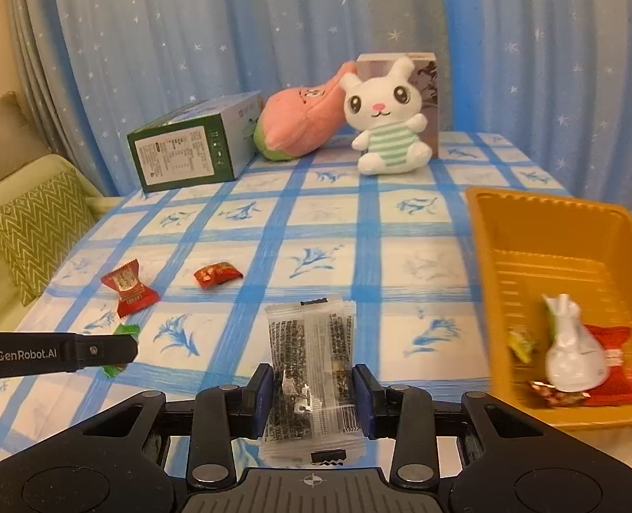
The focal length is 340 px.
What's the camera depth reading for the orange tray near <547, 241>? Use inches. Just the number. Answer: 13.2
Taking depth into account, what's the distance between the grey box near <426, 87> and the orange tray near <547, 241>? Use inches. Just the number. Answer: 13.1
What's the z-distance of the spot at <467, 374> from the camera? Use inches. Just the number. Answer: 9.6
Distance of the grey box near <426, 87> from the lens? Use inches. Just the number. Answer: 20.6
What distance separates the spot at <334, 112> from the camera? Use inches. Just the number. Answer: 23.5
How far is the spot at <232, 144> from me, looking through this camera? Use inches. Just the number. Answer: 23.2
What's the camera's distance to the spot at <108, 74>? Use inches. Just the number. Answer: 39.1
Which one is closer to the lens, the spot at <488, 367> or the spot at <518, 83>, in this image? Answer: spot at <488, 367>
